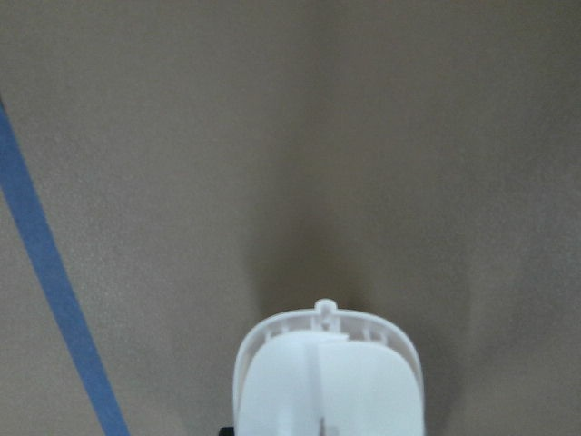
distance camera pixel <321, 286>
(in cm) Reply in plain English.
Maybe 13.7cm.
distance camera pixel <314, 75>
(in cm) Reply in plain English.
Maybe 10.9cm.
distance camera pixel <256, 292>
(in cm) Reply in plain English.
Maybe 13.8cm.
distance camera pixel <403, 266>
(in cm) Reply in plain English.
Maybe 13.2cm.
